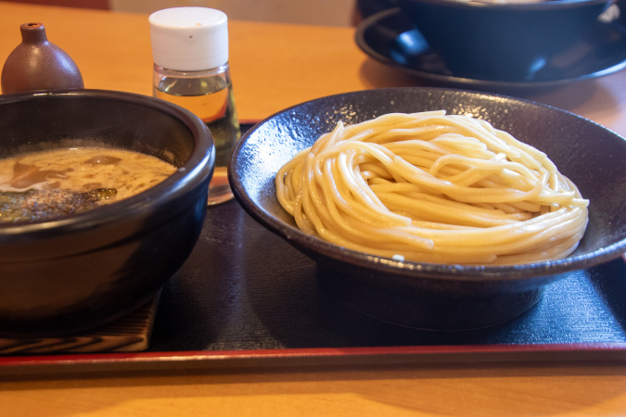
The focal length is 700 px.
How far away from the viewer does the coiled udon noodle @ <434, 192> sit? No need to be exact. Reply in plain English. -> Looks like 394 mm.
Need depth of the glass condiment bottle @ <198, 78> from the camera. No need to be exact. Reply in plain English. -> It's roughly 445 mm from the lens.
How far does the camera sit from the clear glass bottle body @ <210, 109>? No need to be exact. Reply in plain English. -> It's 453 mm away.
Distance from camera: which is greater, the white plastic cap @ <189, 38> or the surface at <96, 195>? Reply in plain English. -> The white plastic cap @ <189, 38> is further away.
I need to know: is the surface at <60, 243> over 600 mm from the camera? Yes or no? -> No.
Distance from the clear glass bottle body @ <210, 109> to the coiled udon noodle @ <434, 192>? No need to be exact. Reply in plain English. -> It's about 157 mm.
